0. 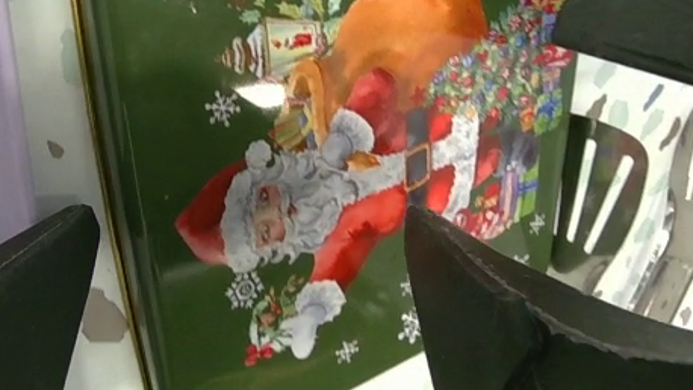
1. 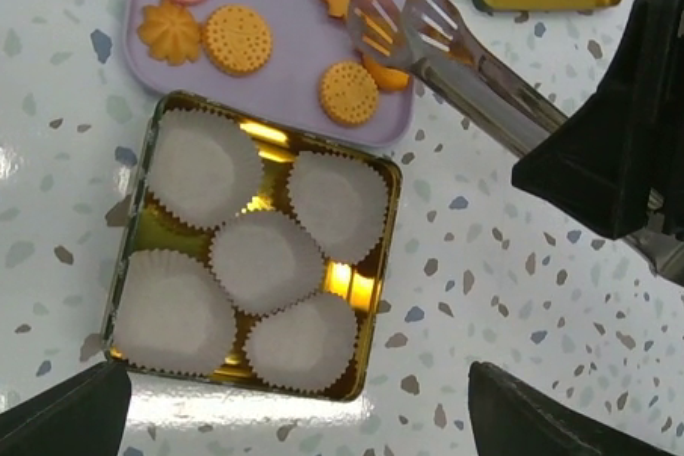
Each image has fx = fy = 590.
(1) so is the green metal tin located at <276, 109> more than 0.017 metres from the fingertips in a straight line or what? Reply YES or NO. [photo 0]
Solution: YES
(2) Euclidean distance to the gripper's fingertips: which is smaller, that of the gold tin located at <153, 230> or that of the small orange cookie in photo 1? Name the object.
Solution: The gold tin
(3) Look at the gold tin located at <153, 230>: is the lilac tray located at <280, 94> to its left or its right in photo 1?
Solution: Right
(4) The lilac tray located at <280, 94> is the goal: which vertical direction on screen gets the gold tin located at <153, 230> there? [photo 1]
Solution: Up
